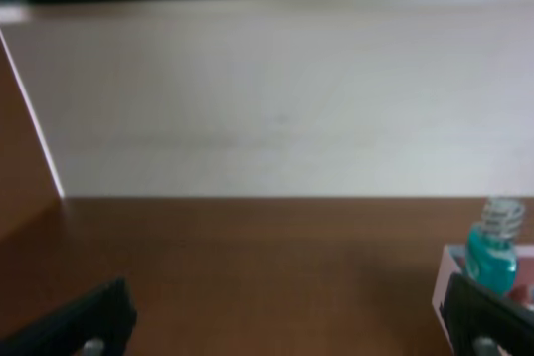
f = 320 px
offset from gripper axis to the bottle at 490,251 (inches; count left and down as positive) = -7.5, 4.9
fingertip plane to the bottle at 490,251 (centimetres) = 17.4
